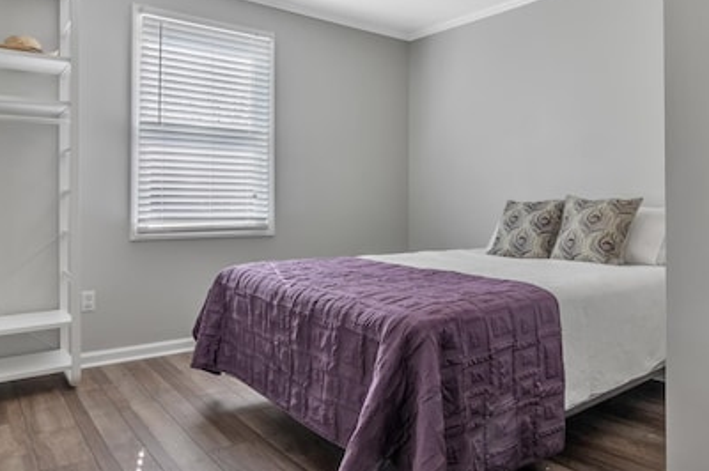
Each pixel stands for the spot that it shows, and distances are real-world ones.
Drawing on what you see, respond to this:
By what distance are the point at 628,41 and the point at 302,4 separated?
227cm

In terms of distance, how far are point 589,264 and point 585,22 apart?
170 centimetres

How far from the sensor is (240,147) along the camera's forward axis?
3.94m

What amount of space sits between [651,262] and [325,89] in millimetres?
2667

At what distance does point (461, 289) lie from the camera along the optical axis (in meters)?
2.06

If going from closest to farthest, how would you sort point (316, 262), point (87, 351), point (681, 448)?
point (681, 448)
point (316, 262)
point (87, 351)

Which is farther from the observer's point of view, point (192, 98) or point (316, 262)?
point (192, 98)

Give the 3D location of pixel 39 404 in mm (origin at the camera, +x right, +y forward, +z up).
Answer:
(-1498, 2791, -805)

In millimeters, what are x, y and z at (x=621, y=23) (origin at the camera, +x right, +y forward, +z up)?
(1642, 3231, 1303)

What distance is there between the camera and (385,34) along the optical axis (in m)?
4.62

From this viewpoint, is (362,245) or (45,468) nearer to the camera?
(45,468)

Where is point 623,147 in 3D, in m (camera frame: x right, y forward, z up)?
(1.66, 3.27, 0.54)

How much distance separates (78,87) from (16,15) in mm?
697

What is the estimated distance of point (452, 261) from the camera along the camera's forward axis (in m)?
3.01

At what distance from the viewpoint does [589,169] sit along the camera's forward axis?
3458 mm

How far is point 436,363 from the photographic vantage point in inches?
64.2

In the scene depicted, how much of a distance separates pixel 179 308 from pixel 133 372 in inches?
21.7

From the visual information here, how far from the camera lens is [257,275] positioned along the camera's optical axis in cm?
260

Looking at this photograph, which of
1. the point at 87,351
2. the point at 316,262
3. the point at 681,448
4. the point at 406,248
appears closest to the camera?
the point at 681,448

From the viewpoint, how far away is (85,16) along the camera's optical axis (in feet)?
10.9

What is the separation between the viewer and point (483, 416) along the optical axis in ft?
5.75

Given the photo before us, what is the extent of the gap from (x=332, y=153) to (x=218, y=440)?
254 cm

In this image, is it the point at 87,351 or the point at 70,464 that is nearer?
the point at 70,464
